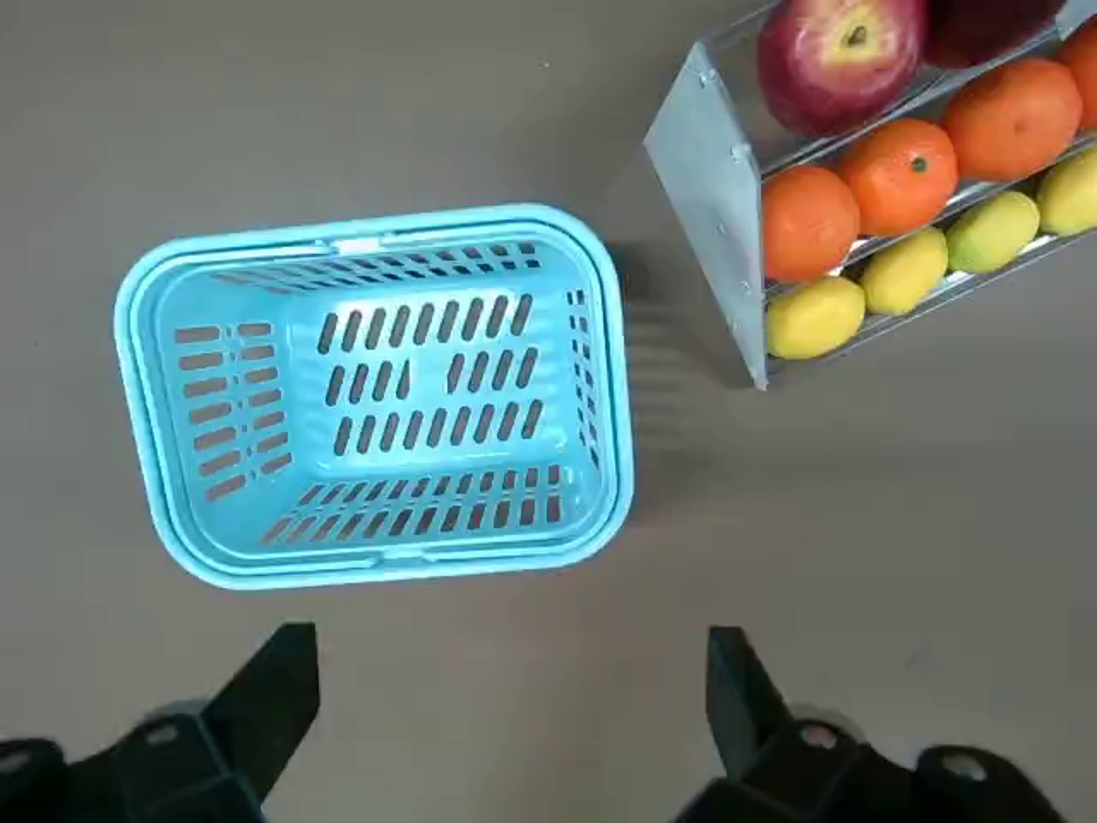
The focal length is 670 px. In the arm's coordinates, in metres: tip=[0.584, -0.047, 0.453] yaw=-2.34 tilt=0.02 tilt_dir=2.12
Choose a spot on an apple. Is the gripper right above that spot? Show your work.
Apple: pixel (835, 59)
Spot straight below the gripper: (553, 405)
Offset right in the image ≈ 0.142 m
Offset up in the image ≈ 0.197 m
Image right, in the arm's axes = (cos(yaw), sin(yaw)) = (cos(-2.34), sin(-2.34)) = (-0.696, -0.718)
Image up, in the arm's axes = (-sin(yaw), cos(yaw)) = (0.718, -0.696)
Move = offset right * image right + offset up * image up = 0.142 * (-0.696, -0.718) + 0.197 * (0.718, -0.696) = (0.043, -0.239) m
Goal = tip + move = (0.584, -0.047) + (0.043, -0.239) = (0.627, -0.286) m
Length of the move = sqrt(0.043^2 + (-0.239)^2) = 0.243 m
Lined up (within 0.02 m)? 0.243 >= 0.02, so no
